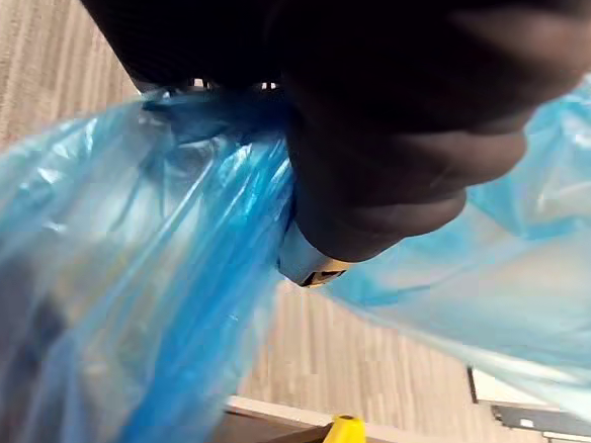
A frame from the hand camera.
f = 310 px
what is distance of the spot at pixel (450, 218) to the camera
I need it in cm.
7.6
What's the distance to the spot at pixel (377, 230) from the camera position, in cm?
7.7
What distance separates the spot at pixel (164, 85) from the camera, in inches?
3.4
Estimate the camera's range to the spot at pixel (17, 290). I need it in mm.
150
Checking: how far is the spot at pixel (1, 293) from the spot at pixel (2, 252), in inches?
0.9
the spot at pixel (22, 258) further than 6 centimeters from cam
Yes.
